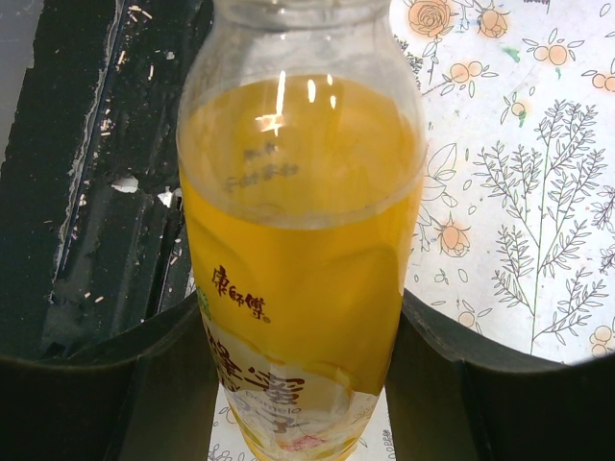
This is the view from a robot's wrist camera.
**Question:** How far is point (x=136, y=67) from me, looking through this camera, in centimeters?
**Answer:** about 25.2 centimeters

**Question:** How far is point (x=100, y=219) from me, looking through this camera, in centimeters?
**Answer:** about 24.2 centimeters

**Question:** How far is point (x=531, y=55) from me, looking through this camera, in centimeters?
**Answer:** about 23.2 centimeters

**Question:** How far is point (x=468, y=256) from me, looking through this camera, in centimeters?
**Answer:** about 22.3 centimeters

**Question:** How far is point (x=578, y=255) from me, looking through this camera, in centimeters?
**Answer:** about 21.9 centimeters

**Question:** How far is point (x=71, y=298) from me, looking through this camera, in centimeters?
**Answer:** about 23.8 centimeters

